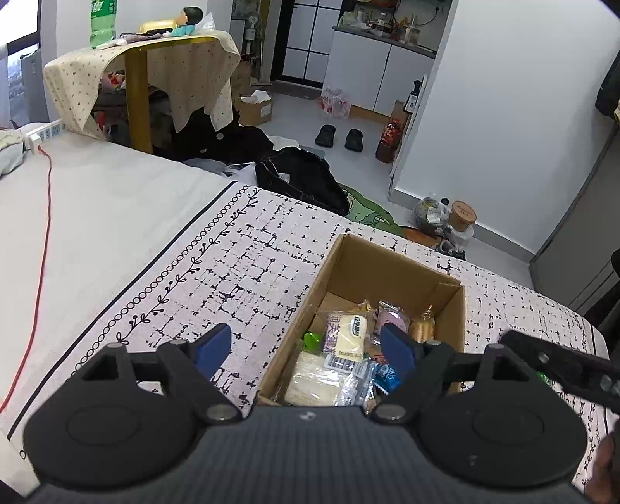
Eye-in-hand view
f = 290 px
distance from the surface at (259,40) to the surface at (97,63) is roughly 262.6 centimeters
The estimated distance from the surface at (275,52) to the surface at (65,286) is 309.5 centimeters.
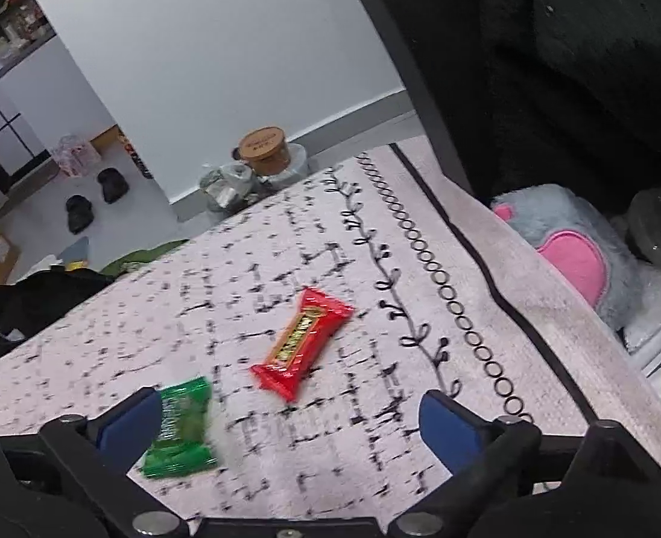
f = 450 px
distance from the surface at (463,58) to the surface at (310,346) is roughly 19.2 centimeters
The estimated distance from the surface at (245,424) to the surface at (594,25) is 26.6 centimeters.
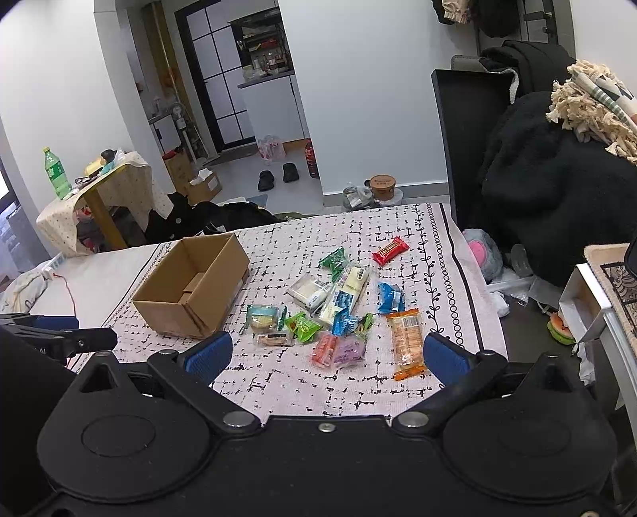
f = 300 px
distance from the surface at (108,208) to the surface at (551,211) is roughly 188.6 centimeters
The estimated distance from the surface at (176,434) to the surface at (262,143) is 278.7 centimeters.
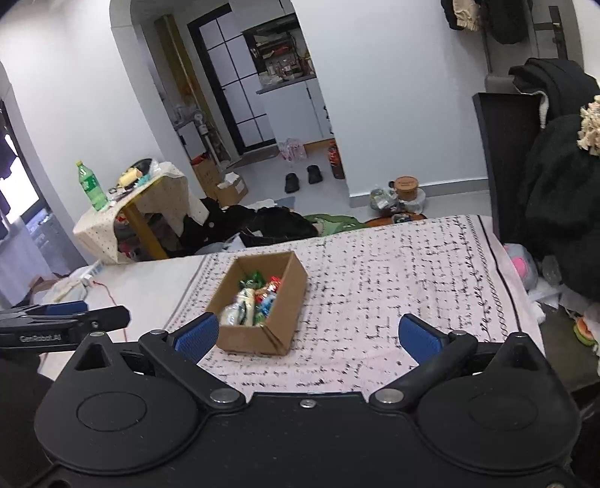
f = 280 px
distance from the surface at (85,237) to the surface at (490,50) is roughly 200.0 centimeters
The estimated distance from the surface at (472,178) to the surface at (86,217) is 199.7 centimeters.
